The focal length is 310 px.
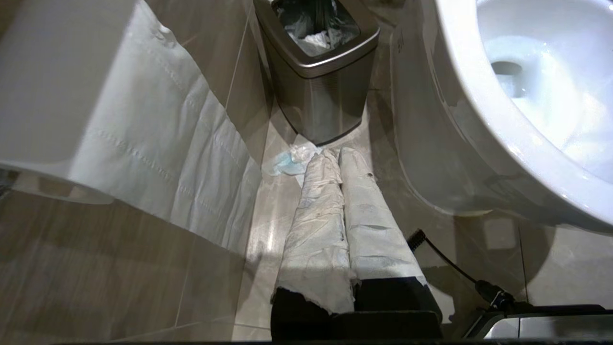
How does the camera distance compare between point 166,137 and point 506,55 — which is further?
point 506,55

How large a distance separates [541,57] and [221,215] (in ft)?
2.00

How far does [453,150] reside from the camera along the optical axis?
50.5cm

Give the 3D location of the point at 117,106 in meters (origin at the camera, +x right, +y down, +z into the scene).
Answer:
(-0.091, -0.034, 0.147)

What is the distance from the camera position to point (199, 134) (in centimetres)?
22.4

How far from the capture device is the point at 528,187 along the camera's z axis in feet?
1.07

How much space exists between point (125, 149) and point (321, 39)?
0.62 meters

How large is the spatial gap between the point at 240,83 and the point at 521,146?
461 mm

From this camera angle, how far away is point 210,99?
0.23 m

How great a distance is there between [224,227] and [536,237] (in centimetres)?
72.6

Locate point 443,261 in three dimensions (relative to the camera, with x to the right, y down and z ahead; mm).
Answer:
(303, 188, 686)

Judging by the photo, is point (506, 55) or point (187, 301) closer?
point (187, 301)

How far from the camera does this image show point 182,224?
0.709ft

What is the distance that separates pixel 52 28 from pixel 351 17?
1.722ft

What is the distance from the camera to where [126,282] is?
0.31 metres

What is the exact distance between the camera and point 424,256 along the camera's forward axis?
0.69 m

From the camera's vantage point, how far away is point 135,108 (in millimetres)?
158

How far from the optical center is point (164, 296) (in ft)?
1.25

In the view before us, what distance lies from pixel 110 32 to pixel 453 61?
1.166ft

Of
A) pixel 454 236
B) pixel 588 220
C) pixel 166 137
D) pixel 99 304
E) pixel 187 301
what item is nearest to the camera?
pixel 166 137

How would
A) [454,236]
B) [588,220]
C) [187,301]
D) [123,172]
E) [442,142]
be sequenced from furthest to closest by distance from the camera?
[454,236] → [442,142] → [187,301] → [588,220] → [123,172]

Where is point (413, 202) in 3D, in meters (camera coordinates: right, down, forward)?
(0.251, 0.060, 0.736)
